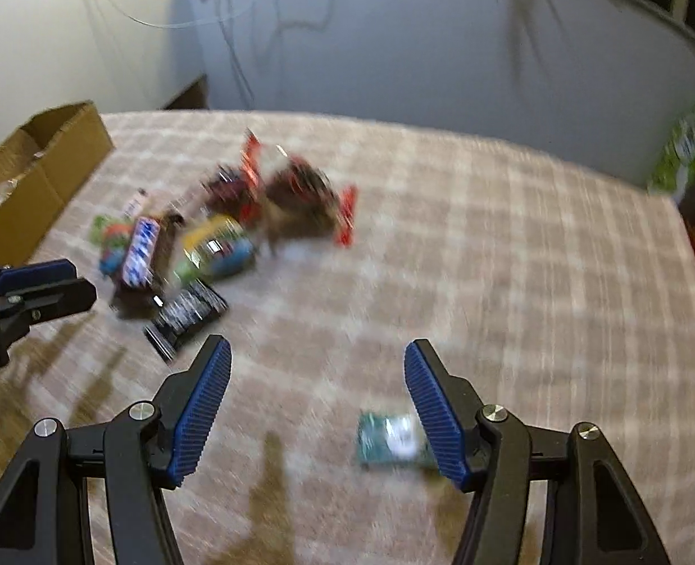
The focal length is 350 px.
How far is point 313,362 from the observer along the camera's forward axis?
17.8cm

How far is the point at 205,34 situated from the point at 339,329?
0.791 m

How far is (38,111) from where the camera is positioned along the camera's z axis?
0.317 m

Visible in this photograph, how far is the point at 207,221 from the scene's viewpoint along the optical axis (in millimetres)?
230

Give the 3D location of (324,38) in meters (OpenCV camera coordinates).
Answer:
(-0.036, -0.493, 0.577)

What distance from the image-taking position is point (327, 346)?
18.3 centimetres

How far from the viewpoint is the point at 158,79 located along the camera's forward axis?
55.4 cm

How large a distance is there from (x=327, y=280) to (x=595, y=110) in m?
0.708

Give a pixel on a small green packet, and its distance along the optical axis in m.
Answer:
(387,437), 0.150 m

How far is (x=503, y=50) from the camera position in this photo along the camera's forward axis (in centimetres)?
49.8

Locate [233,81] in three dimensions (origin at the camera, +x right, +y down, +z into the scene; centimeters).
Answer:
(-27.1, -48.9, 70.7)

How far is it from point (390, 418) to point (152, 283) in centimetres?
15.7

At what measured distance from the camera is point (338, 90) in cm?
67.6

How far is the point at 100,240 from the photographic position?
224 millimetres

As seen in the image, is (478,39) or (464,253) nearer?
(464,253)

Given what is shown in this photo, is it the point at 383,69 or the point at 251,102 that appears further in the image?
the point at 251,102

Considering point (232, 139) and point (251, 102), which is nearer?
point (232, 139)

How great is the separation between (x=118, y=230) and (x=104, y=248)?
0.056ft
